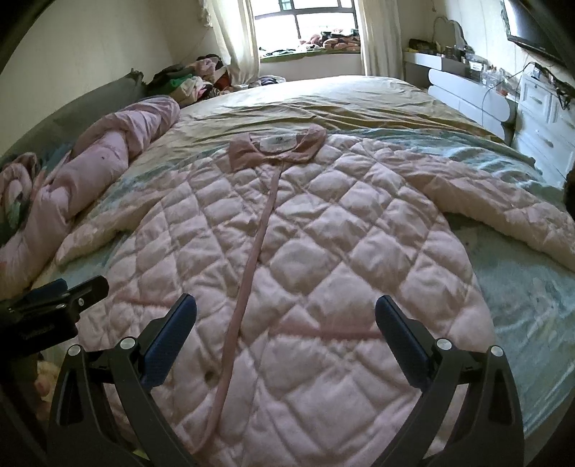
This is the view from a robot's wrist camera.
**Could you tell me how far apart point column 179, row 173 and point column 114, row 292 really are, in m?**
0.332 m

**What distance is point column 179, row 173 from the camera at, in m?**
0.479 m

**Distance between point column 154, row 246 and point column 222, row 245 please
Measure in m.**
0.127 m

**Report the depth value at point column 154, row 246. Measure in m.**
0.309 m

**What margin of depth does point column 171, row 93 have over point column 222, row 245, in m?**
1.137 m

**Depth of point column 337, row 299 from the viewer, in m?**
0.202 m

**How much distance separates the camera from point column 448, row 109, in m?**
0.602 m

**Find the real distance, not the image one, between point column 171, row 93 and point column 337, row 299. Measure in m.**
2.061 m

